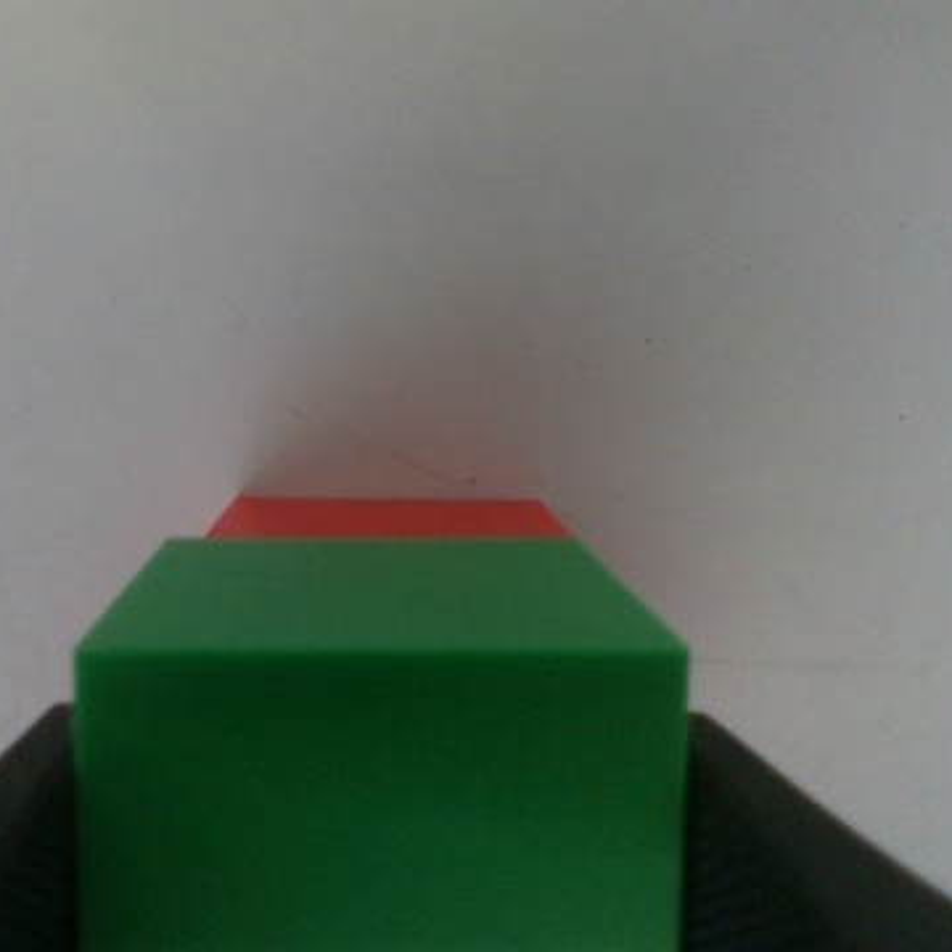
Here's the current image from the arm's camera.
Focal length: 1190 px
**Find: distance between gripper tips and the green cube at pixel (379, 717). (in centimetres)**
Roughly 1.2 centimetres

